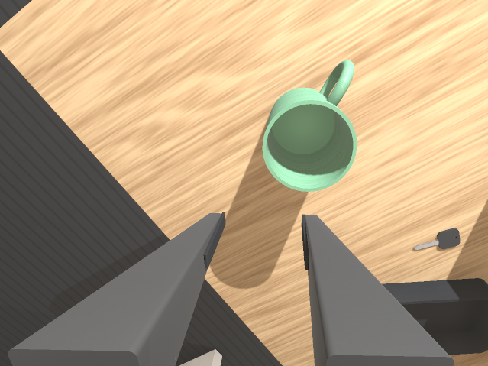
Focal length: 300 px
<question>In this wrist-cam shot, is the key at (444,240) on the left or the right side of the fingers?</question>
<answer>Right</answer>
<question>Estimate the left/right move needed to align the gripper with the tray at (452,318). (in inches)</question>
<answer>Right: 10.1 in</answer>
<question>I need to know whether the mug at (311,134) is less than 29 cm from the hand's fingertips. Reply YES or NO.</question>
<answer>YES</answer>
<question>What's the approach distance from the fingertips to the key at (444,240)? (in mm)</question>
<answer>216 mm</answer>
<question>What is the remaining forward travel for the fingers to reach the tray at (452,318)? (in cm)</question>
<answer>22.0 cm</answer>
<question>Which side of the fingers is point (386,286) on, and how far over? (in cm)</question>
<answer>Right: 14.9 cm</answer>
